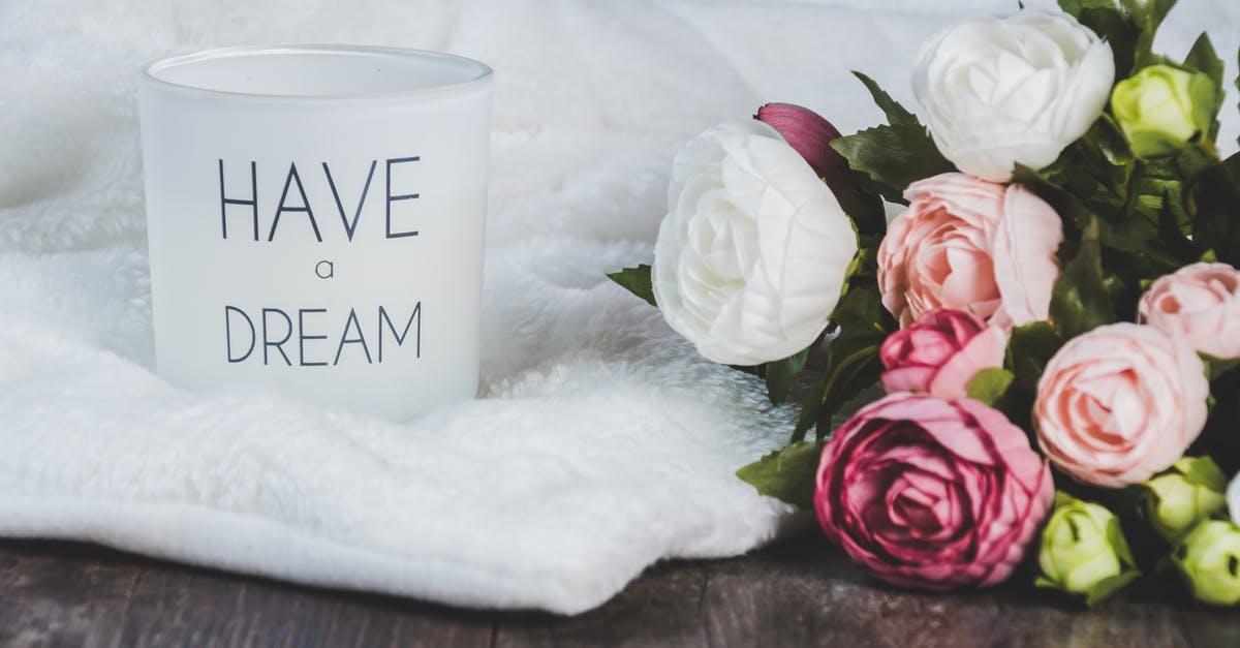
How wide is the pink rose at (932, 492), so I know how far to open the claw? To grasp the pink rose at (932, 492), the gripper must open about 5.0 centimetres.
Could you tell me whether the frosted glass candle jar at (317, 221) would fit into a gap 20 centimetres wide? yes
What is the true length of the rim of glass jar at (310, 49), not its size in pixels? Taking its longest dimension, the rim of glass jar at (310, 49) measures about 8.5 centimetres.
Where along the depth axis is the white rose at (749, 247), counting from the camera? The white rose at (749, 247) is at a depth of 55.0 centimetres.
Give me the width of the white rose at (749, 247), please. The physical width of the white rose at (749, 247) comes out to 5.6 centimetres.
